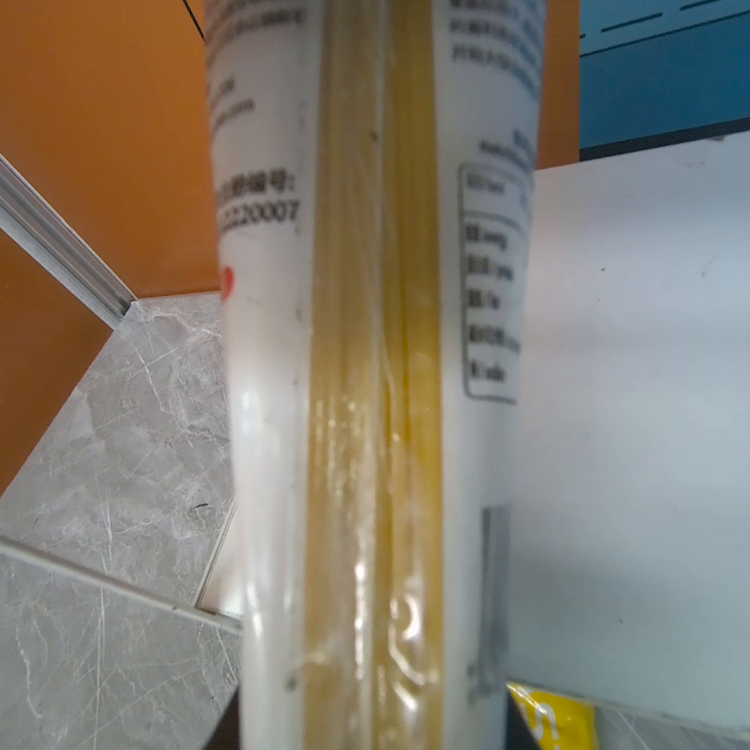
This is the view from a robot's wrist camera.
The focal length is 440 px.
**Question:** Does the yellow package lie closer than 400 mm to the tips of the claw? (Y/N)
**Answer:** Y

